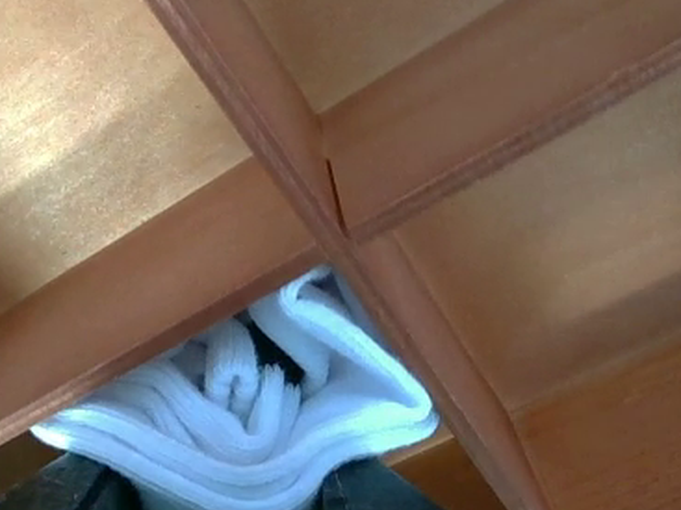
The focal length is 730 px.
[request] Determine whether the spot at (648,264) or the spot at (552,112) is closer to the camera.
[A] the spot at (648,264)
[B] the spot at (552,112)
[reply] [B] the spot at (552,112)
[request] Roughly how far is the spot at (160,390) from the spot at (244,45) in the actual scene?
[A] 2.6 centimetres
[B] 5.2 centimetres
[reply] [B] 5.2 centimetres
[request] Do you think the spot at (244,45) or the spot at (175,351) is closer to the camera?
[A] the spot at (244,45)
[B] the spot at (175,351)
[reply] [A] the spot at (244,45)
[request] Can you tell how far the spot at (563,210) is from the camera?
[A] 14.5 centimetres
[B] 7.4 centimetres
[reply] [A] 14.5 centimetres
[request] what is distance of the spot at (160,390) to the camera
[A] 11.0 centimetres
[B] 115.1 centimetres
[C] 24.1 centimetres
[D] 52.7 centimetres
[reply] [A] 11.0 centimetres
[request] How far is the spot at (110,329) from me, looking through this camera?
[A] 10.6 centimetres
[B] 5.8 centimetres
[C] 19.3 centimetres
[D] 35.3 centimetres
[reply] [A] 10.6 centimetres
